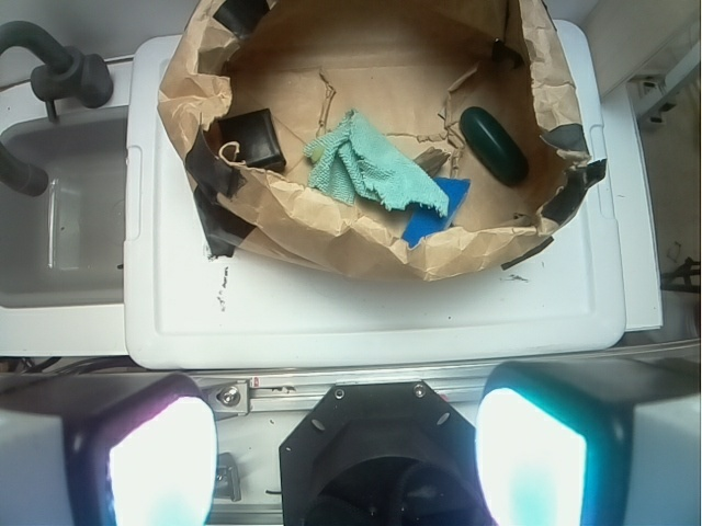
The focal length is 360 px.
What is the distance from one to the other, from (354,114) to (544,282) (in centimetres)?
19.6

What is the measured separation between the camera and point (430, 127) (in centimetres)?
29.3

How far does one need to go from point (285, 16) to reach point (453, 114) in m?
0.157

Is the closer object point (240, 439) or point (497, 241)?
point (497, 241)

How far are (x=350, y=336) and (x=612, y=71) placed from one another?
0.309m

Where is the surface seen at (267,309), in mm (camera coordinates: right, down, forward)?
(-51, 32, 280)

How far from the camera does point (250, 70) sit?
29.8cm

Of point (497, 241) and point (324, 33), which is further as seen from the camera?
point (324, 33)

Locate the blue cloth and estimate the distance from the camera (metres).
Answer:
(368, 164), 0.260 metres

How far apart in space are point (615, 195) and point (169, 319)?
377mm

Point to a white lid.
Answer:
(373,301)

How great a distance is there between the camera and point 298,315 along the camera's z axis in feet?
0.918

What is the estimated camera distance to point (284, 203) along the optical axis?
0.610 ft

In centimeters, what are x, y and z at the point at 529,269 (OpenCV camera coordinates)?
(15.4, 0.0, 28.0)

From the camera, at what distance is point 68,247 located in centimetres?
29.7

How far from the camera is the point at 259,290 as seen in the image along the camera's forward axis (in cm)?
28.2

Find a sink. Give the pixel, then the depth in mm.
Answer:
(55, 219), 299 mm

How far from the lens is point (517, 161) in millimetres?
271

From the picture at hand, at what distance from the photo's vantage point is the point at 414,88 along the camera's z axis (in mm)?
295
